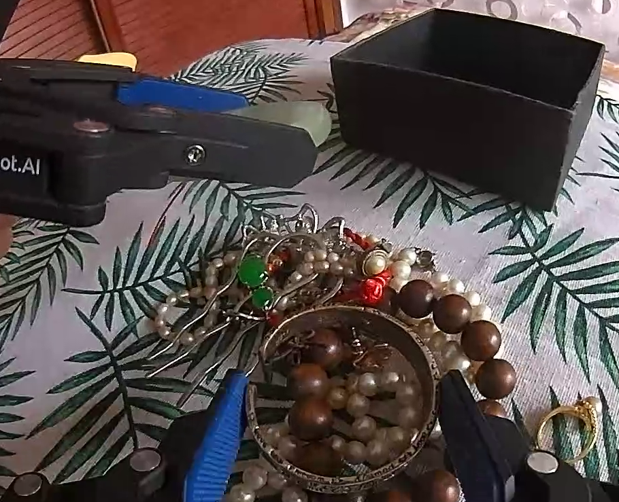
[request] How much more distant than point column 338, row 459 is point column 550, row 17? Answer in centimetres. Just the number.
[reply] 136.9
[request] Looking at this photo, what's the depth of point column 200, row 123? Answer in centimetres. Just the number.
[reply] 9.6
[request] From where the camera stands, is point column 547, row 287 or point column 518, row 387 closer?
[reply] point column 518, row 387
